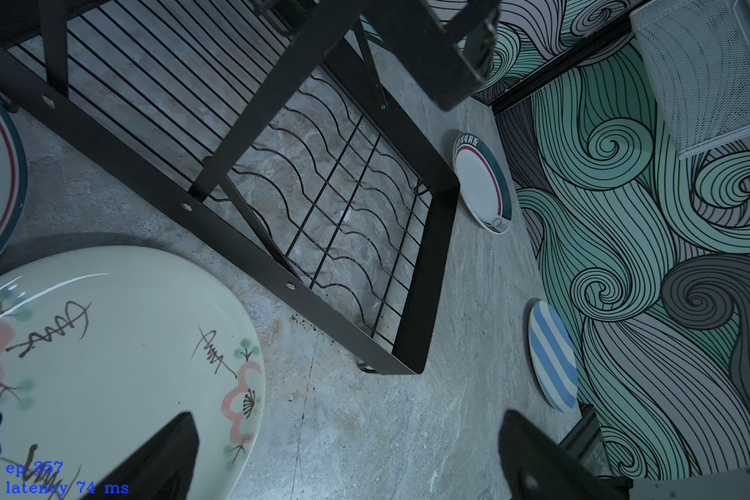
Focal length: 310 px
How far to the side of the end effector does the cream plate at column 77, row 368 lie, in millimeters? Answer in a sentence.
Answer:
Centering the tool tip on the cream plate at column 77, row 368 calls for a sideways translation of 177 millimetres left.
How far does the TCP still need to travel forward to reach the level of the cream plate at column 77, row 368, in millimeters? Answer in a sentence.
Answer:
Ignoring sideways offset, the cream plate at column 77, row 368 is ahead of the fingertips along the tool axis by 91 millimetres.
